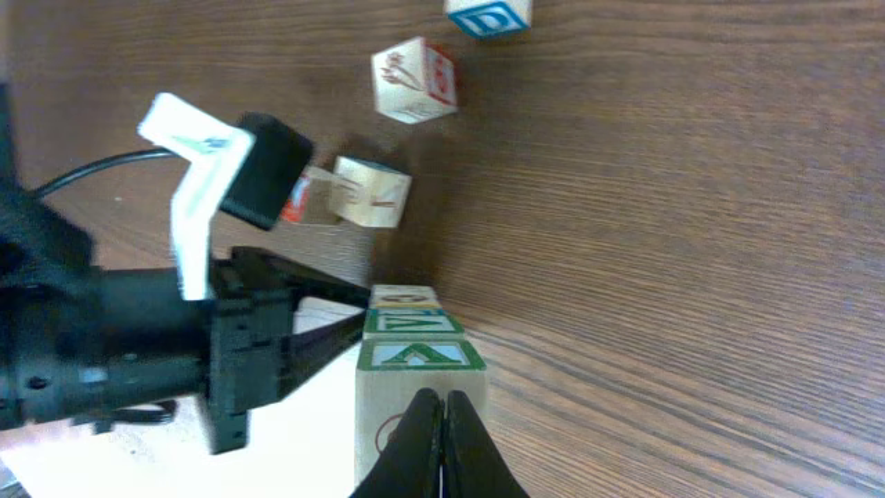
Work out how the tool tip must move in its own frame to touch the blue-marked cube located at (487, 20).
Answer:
2.2 centimeters to the right, 8.1 centimeters up, 16.2 centimeters forward
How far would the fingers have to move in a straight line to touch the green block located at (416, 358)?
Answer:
1.7 centimeters
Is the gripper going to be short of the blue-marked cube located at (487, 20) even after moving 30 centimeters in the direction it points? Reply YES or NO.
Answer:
NO
